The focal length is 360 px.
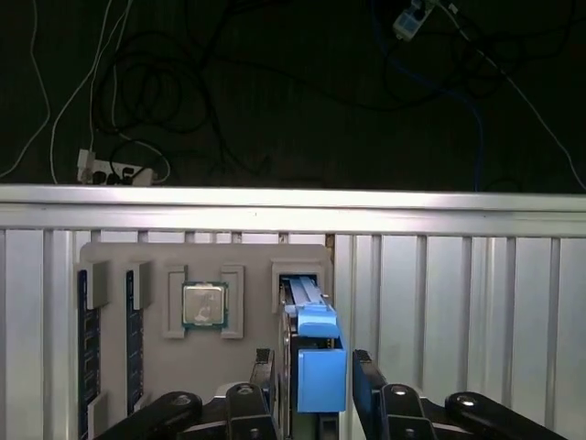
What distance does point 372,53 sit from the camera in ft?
3.71

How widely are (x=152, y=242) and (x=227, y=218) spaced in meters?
0.07

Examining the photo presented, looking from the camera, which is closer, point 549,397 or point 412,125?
point 549,397

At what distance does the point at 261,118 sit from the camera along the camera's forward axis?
1129 mm

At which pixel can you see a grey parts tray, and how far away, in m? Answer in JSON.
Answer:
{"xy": [248, 303], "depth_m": 0.298}

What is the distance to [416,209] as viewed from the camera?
0.31 m

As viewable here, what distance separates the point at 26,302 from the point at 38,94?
1.11 m

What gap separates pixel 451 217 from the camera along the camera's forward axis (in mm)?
311

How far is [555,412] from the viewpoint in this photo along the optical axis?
31.8cm

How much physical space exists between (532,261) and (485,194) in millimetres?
73

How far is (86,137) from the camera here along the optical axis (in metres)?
1.13

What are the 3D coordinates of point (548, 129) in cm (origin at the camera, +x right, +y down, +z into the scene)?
(82.4, -30.7, 115.7)

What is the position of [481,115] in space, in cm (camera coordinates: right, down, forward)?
(60.0, -35.0, 114.7)

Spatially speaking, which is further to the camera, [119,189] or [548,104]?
[548,104]

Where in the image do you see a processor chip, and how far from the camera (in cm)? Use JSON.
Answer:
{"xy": [203, 305], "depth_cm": 28.7}

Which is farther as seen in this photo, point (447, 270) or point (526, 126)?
point (526, 126)

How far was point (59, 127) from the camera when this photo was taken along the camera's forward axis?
1.13 metres

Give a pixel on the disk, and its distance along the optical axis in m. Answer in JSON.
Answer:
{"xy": [311, 368], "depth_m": 0.150}

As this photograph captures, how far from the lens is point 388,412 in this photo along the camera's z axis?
97 millimetres

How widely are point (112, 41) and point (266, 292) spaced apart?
1.17 metres
